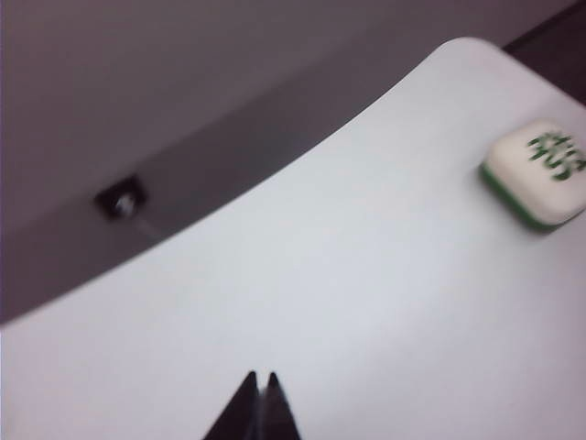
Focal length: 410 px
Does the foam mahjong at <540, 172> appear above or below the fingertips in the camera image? above
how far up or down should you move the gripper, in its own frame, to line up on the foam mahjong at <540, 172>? 7.9 centimetres down
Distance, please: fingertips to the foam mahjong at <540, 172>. 41.0 centimetres
